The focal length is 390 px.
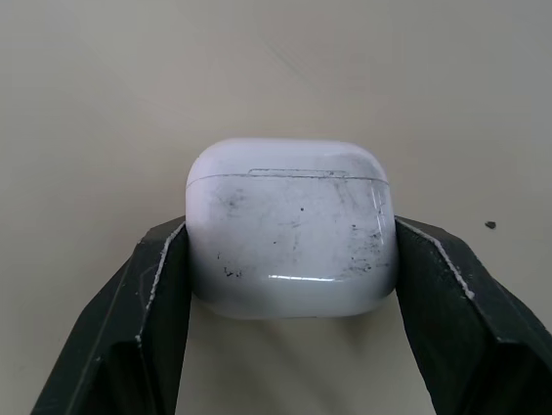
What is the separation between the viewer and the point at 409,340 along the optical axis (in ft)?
0.277

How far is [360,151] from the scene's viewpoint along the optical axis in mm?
94

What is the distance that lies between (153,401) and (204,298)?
0.081 feet

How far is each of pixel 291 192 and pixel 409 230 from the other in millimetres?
27

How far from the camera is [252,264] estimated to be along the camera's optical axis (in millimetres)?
82

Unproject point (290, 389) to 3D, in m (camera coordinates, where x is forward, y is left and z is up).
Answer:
(0.093, -0.003, -0.044)

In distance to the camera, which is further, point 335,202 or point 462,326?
point 335,202

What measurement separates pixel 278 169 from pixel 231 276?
0.026 metres

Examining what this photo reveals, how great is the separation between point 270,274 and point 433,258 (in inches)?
1.28

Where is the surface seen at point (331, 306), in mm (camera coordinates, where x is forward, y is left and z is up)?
(83, -12, -21)

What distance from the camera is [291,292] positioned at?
82 mm

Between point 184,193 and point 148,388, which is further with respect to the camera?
point 184,193

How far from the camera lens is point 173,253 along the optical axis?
0.076 meters

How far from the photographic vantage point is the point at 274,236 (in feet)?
0.275

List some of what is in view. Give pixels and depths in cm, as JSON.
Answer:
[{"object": "white earbud case", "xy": [291, 230], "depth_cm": 8.5}]

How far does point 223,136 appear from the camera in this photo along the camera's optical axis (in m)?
0.108

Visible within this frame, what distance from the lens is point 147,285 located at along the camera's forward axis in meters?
0.066
